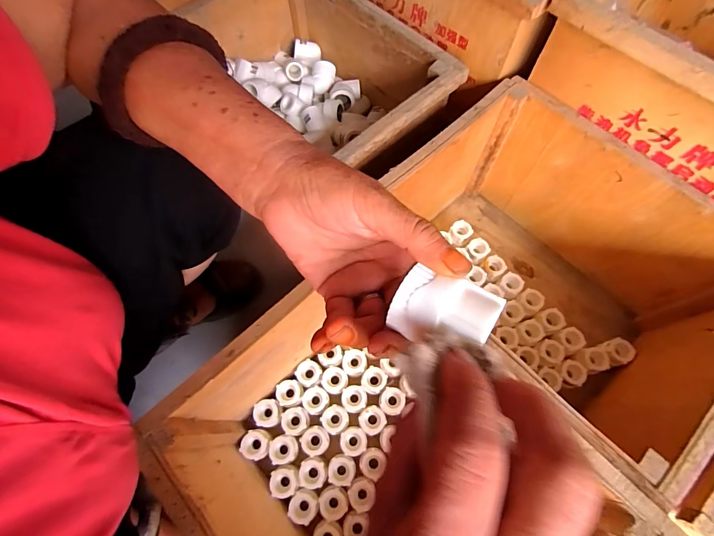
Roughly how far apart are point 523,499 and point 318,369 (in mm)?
497

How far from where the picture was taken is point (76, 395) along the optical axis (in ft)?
0.81

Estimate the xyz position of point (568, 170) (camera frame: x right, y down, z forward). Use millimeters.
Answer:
(319, -148, 563)

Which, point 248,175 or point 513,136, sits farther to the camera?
point 513,136

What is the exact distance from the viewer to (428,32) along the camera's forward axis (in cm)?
58.8

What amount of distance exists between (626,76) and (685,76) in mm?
61

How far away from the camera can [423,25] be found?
0.59 meters

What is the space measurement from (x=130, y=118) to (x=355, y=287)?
0.605 ft

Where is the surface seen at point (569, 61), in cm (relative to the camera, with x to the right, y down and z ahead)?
(27.7, -26.8, 48.4)

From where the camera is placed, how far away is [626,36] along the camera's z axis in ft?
1.36

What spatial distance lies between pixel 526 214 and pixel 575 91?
9.25 inches

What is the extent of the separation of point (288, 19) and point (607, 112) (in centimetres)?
58.8

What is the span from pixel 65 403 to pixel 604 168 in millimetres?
643

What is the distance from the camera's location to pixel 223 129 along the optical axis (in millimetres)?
221

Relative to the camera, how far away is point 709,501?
329mm

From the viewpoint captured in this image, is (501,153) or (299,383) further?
(501,153)

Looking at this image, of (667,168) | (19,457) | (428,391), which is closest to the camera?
(428,391)

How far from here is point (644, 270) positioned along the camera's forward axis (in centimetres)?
58.8

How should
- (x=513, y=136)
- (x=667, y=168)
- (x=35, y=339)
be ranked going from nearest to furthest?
1. (x=35, y=339)
2. (x=667, y=168)
3. (x=513, y=136)

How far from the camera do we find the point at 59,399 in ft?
0.77

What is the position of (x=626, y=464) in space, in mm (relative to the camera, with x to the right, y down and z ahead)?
(250, 182, 345)

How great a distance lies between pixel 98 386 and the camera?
0.882 ft

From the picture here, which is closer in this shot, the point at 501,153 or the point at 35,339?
the point at 35,339
